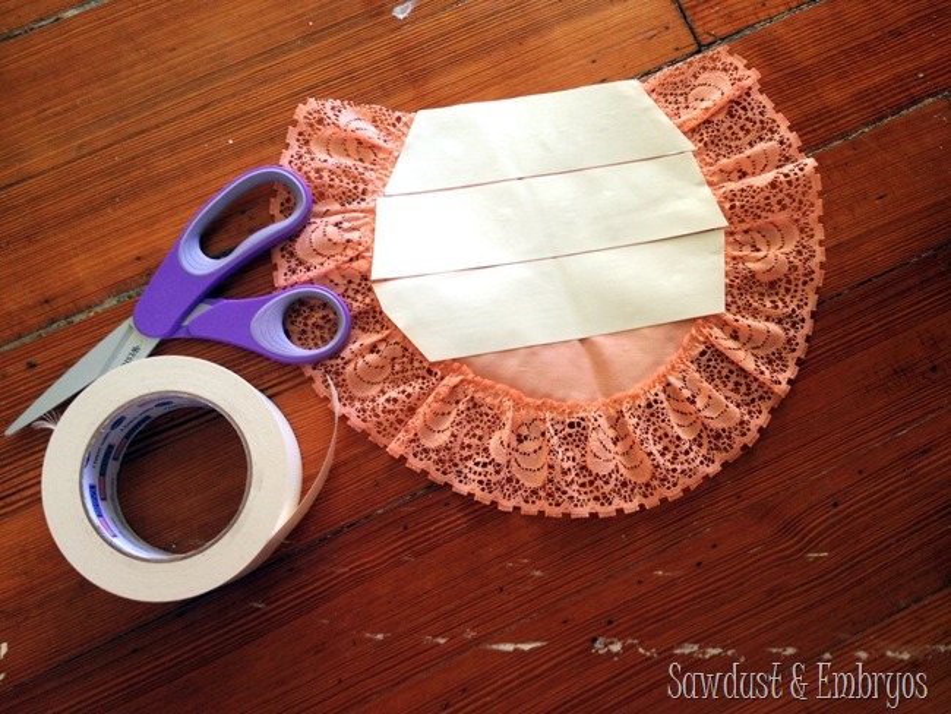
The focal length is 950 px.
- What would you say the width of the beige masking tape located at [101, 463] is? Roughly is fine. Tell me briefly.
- Roughly 12 centimeters.
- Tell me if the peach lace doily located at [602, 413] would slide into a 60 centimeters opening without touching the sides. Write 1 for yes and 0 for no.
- 1
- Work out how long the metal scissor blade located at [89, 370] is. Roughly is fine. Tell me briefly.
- Roughly 9 centimeters.
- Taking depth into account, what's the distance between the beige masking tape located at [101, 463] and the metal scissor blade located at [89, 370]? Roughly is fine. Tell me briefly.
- My estimate is 5 centimeters.
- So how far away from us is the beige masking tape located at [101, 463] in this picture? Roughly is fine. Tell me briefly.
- 50 centimeters or so.
